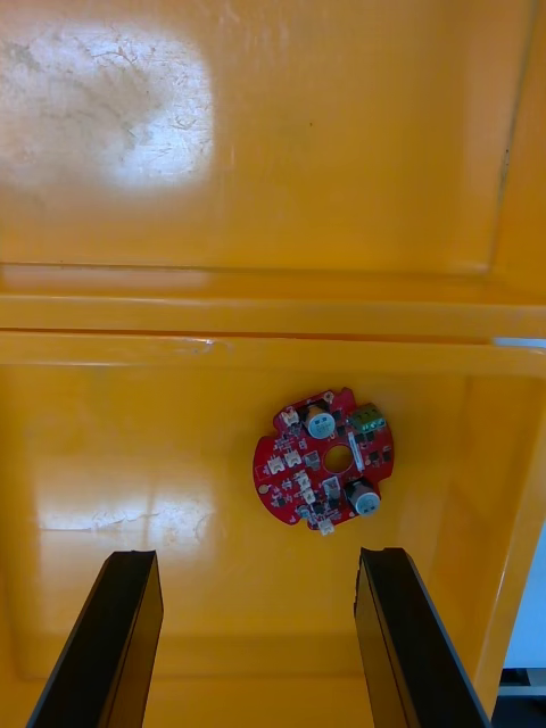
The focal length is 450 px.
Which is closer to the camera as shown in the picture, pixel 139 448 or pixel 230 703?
pixel 139 448

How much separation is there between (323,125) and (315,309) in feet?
0.347

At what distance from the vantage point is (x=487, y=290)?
22.5 centimetres

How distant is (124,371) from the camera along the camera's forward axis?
26.2 cm

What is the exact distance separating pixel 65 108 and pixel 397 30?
169 millimetres

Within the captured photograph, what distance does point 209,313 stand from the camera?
190 millimetres

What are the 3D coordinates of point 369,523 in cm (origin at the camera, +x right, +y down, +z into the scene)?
(7.3, 11.6, 30.3)

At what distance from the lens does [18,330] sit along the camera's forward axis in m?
0.190

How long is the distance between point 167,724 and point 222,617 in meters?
0.083

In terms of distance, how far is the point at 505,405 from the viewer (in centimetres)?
23.9

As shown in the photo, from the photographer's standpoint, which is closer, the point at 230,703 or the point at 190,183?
the point at 190,183

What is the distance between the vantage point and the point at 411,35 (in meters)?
0.218

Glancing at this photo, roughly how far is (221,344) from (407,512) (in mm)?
194

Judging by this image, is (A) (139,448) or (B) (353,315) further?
(A) (139,448)

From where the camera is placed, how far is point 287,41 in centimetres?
21.7

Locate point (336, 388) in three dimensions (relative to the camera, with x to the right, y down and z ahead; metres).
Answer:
(0.045, 0.021, 0.271)

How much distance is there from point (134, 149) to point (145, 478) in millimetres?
193

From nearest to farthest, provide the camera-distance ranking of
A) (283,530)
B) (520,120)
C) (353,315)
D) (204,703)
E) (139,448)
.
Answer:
(353,315) < (520,120) < (139,448) < (283,530) < (204,703)

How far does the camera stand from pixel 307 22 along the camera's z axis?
0.704 ft

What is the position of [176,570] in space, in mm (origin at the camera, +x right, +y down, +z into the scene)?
(-59, 150, 307)

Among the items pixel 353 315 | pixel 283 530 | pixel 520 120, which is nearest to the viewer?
pixel 353 315

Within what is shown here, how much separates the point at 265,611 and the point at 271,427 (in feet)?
0.486

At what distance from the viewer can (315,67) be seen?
0.724ft
